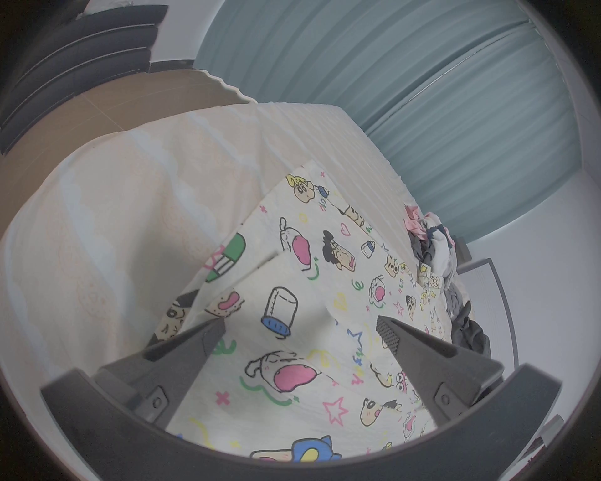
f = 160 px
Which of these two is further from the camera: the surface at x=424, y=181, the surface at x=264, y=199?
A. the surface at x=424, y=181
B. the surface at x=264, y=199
A
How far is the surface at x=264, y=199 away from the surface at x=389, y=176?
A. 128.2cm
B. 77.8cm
B
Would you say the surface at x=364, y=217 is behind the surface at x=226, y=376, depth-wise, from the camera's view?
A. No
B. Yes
B
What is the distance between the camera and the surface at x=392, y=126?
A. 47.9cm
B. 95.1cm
B
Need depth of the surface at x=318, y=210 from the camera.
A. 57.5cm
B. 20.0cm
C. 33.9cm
B
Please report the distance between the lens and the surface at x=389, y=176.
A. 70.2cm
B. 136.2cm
A
